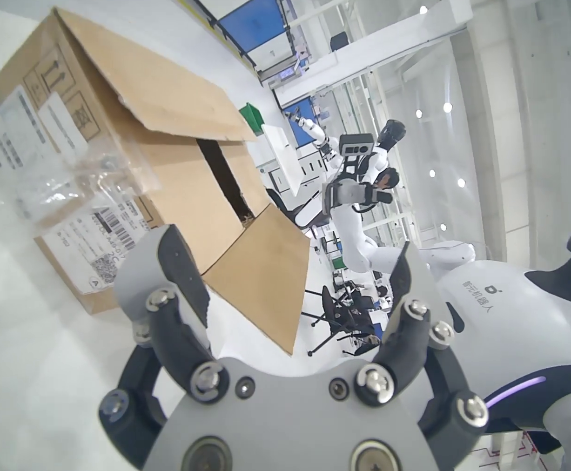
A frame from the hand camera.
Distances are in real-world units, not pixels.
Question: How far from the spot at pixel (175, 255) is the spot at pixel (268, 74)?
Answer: 617 centimeters

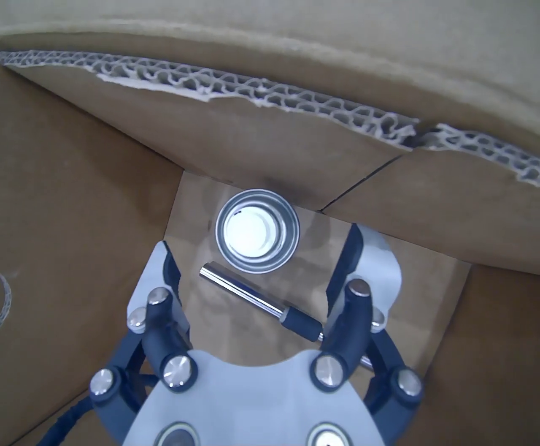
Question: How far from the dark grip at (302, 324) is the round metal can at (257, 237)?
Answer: 13 centimeters

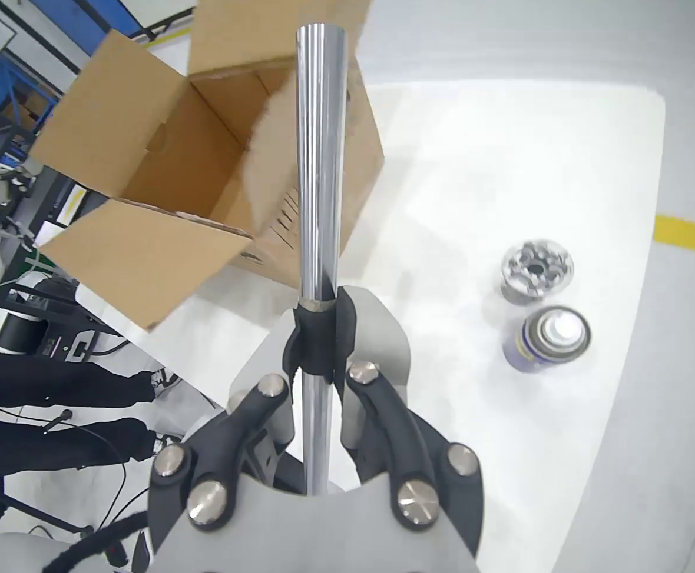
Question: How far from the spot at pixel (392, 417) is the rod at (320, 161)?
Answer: 9 centimeters

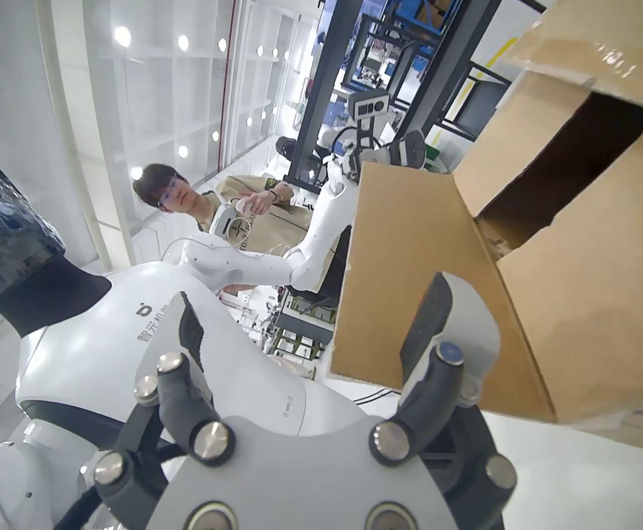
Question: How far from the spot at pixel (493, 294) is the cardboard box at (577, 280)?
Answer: 5 centimeters

